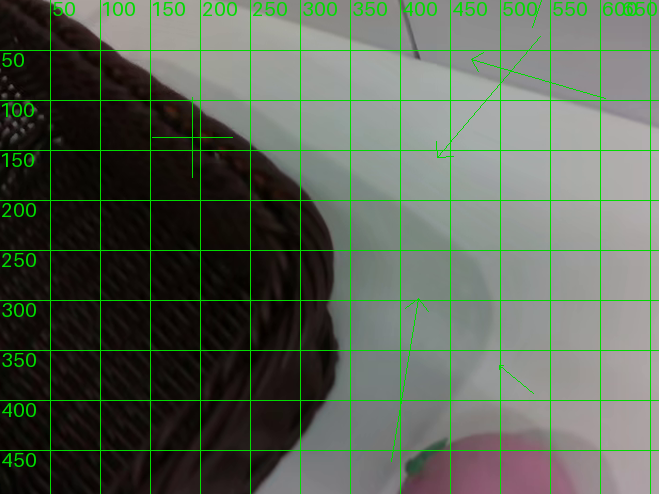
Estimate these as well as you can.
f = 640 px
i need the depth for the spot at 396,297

0.393 metres

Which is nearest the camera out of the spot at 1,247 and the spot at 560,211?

the spot at 560,211

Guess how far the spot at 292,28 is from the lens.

0.508 metres

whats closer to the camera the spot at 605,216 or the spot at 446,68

the spot at 605,216

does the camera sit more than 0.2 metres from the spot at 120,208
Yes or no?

yes

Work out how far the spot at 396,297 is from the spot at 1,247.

0.300 metres

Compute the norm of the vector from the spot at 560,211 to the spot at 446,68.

0.133 metres

